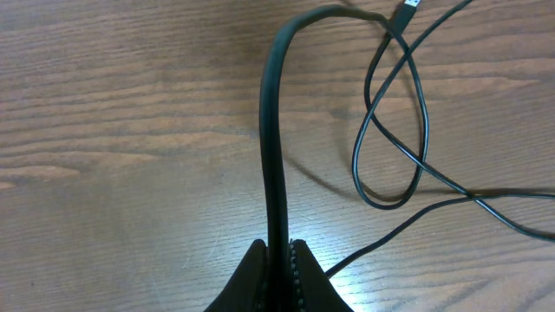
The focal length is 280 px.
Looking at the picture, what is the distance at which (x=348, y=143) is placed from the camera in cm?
26.8

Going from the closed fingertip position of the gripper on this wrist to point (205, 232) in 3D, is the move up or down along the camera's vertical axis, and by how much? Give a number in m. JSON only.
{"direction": "down", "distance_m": 0.038}

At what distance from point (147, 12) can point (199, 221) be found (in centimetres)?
20.2

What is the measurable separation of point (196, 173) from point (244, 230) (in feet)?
0.227

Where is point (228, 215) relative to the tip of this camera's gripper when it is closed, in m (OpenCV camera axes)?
(-0.047, 0.022, 0.170)

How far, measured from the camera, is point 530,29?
0.898ft

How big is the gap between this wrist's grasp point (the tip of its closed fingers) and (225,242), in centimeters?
18.3

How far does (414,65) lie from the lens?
26.9 centimetres

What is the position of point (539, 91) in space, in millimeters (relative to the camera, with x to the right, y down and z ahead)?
(256, -64, 274)

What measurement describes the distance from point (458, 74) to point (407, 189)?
12.3 centimetres

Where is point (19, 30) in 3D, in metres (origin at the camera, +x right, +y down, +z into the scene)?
(-0.240, -0.116, 0.258)

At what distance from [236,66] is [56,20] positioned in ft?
0.564

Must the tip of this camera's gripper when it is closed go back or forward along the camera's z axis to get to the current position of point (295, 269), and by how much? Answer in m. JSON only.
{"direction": "back", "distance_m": 0.021}

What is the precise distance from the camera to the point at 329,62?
0.878 ft

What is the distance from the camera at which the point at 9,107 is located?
258mm

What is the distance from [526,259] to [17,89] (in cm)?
51.2

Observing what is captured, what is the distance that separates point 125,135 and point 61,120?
0.201 ft

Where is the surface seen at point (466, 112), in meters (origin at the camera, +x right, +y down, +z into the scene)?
(0.182, -0.043, 0.272)

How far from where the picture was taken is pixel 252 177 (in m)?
0.265

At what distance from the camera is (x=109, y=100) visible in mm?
261

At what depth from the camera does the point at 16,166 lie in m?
0.258

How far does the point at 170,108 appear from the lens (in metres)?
0.263
